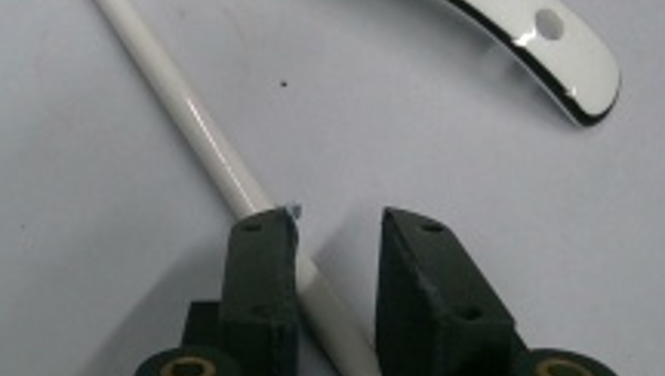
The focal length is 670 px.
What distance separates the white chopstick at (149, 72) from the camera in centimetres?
~12.4 cm.
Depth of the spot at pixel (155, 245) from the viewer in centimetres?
~11.1 cm.
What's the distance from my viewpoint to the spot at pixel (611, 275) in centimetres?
~12.2 cm.
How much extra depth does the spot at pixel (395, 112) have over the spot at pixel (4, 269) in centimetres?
~2.3 cm.
